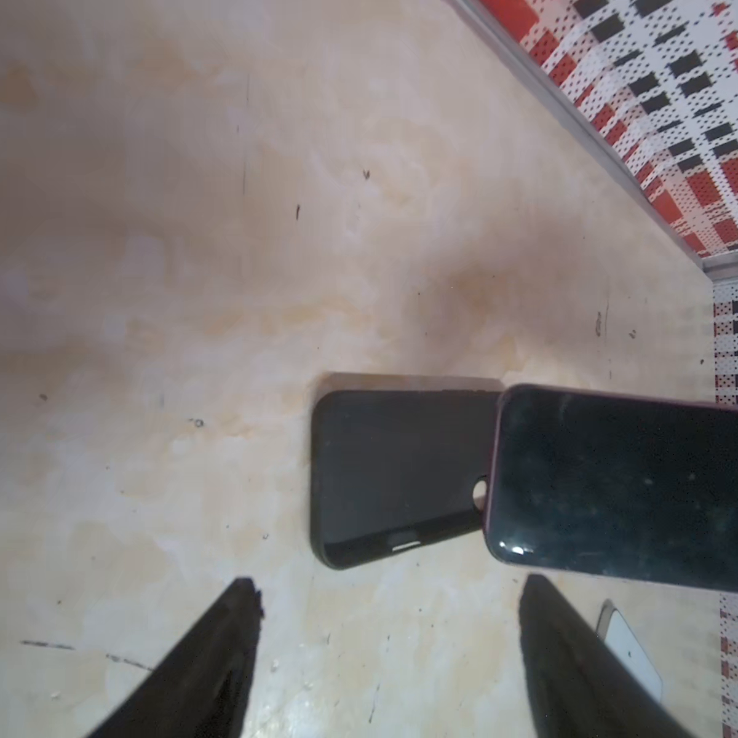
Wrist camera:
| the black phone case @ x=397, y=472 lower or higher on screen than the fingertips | higher |
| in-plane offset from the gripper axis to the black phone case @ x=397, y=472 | right 0.006 m, down 0.052 m |
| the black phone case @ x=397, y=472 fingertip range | 0.118 m |
